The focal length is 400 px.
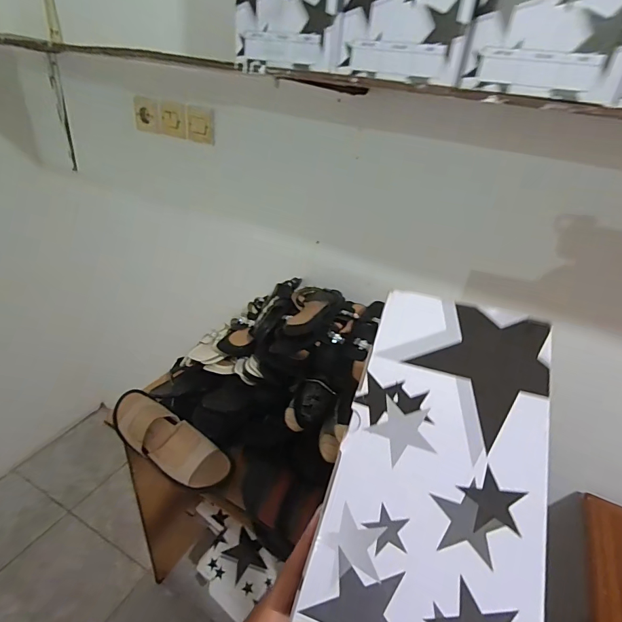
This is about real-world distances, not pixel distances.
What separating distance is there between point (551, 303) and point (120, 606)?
1417 millimetres

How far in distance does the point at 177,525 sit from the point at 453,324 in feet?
3.95

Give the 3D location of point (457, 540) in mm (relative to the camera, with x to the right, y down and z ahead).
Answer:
(99, 155, 270)

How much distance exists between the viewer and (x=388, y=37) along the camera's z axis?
45.0cm

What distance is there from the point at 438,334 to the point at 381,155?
55.1 centimetres

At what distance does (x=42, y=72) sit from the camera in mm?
1078

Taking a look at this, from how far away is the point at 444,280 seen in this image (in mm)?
833

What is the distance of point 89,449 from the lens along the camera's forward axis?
1507 mm

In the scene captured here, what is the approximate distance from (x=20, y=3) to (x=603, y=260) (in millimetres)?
1364

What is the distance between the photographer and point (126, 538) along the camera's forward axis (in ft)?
4.29

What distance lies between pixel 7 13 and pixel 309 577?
49.44 inches

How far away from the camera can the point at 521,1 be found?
1.259 ft

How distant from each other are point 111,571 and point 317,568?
1.32 meters

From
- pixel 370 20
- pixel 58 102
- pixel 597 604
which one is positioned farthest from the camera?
pixel 58 102

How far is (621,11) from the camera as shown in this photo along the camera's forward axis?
1.167 ft

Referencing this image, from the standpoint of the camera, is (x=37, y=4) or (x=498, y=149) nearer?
(x=498, y=149)

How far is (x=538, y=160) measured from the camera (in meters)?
0.68

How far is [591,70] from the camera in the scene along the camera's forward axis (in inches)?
15.05

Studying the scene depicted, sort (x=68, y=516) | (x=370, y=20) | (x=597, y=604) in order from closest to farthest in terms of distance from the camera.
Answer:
(x=370, y=20), (x=597, y=604), (x=68, y=516)

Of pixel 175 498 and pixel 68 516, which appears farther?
pixel 68 516

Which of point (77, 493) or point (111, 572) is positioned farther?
point (77, 493)

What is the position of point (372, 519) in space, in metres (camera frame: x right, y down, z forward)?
(0.043, 0.147, 0.281)

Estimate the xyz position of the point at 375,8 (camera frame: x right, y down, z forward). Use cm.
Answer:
(7.1, -33.4, 44.1)
